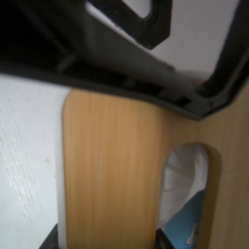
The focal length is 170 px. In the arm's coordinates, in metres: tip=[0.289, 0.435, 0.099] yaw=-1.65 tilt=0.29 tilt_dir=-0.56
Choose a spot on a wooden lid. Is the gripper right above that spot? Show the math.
Wooden lid: at (109, 171)
Where the gripper would land: (104, 233)
Offset right in the picture ≈ 0.000 m
Offset up in the picture ≈ 0.041 m
Picture right, in the arm's axes = (cos(yaw), sin(yaw)) = (cos(-1.65), sin(-1.65)) = (-0.079, -0.997)
Picture up, in the arm's axes = (-sin(yaw), cos(yaw)) = (0.997, -0.079)
Move = offset right × picture right + offset up × picture up = 0.000 × (-0.079, -0.997) + 0.041 × (0.997, -0.079) = (0.041, -0.003) m
New position = tip + move = (0.289, 0.435) + (0.041, -0.003) = (0.330, 0.432) m
Distance to move = √(0.041² + (-0.003)²) = 0.041 m
Lined up (within 0.02 m)? 0.041 ≥ 0.02, so no
